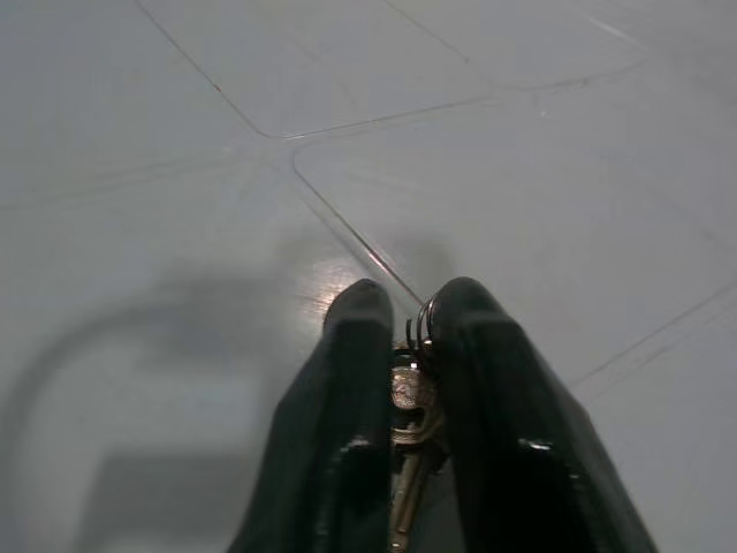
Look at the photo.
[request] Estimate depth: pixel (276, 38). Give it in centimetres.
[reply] about 19.9 centimetres
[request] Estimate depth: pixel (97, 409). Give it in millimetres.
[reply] about 97 millimetres
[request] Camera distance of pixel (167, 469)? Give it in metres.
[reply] about 0.092 metres
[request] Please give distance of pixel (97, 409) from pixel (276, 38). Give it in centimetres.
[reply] about 16.3 centimetres
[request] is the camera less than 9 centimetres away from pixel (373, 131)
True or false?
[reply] false
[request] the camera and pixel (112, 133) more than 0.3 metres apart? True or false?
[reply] false
